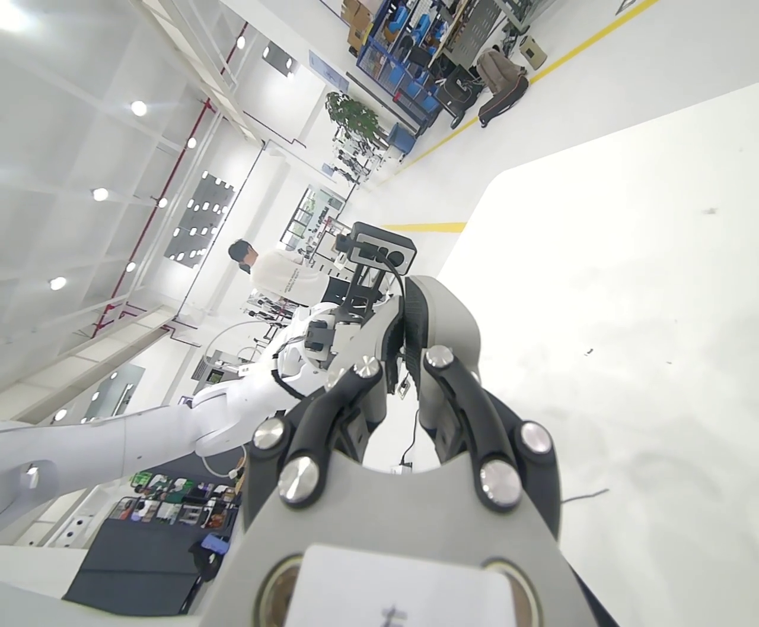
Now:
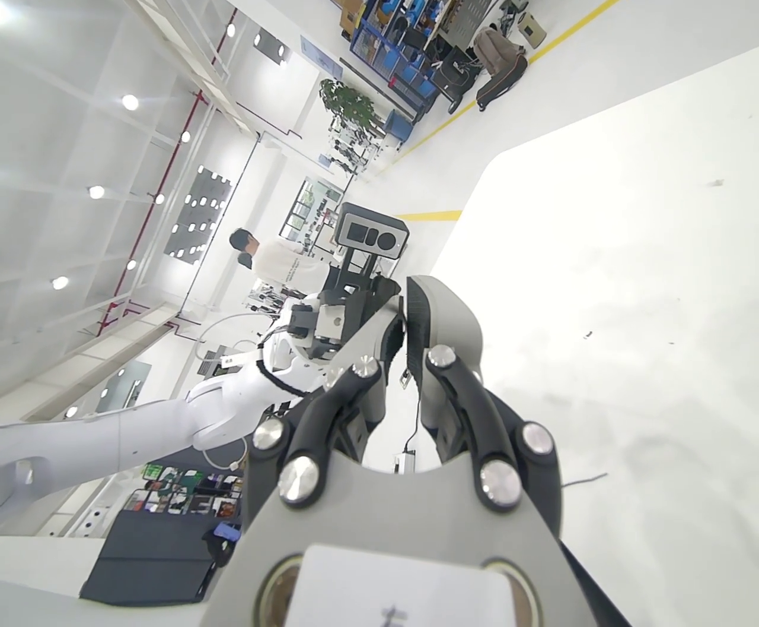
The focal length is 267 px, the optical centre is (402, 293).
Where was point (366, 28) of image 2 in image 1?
[373, 45]
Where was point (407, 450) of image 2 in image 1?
[403, 462]
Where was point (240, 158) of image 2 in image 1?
[244, 165]
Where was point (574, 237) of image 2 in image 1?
[575, 254]
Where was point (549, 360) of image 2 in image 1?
[550, 374]
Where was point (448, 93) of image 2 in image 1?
[451, 109]
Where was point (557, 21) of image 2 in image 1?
[557, 44]
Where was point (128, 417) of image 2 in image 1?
[134, 421]
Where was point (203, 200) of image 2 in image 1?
[205, 205]
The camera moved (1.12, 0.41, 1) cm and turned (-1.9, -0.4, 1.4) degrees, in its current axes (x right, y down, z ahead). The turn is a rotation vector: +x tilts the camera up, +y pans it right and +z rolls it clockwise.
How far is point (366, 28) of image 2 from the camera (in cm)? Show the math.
In image 1: (373, 45)
Lens distortion: small
Corrected for the turn = (373, 45) rotated by (1.9, 0.4, -1.4) degrees = (368, 29)
Disparity in x = 368 - 366 = 2 px, too small to triangulate
Estimated depth ≈ 376.9 cm
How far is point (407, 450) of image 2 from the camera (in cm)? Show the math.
In image 1: (403, 462)
Lens distortion: small
Corrected for the turn = (403, 462) rotated by (1.9, 0.4, -1.4) degrees = (409, 450)
Disparity in x = 409 - 407 = 2 px, too small to triangulate
Estimated depth ≈ 150.4 cm
